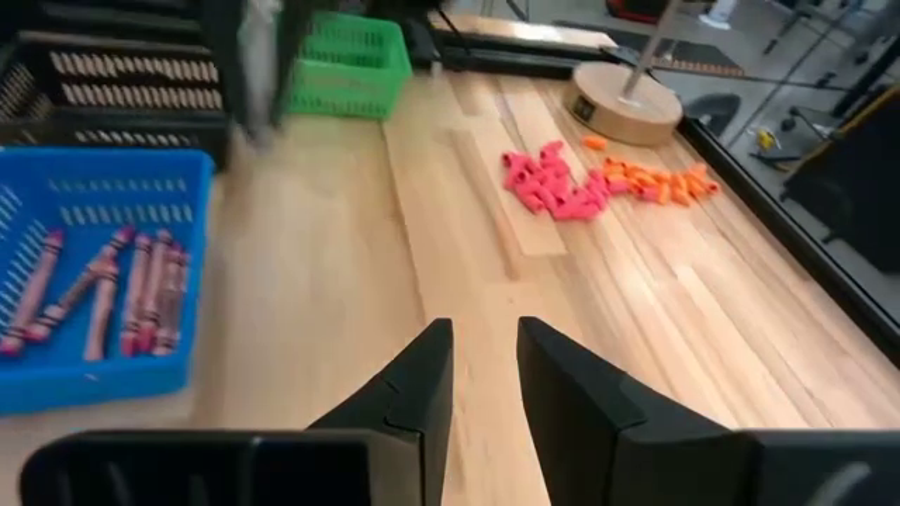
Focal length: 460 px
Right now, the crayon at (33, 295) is 28.7 cm from the gripper tips.
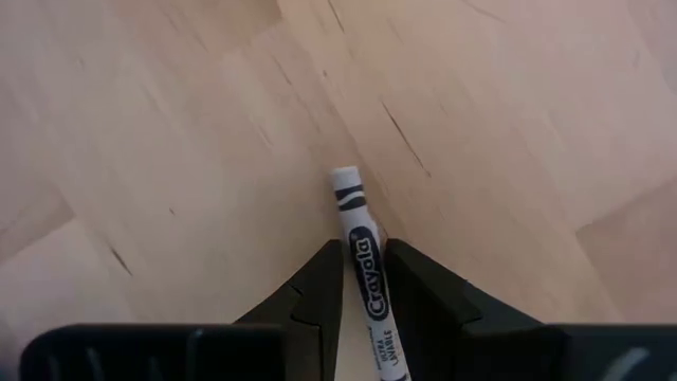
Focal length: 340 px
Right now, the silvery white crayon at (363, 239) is 1.1 cm from the gripper tips.
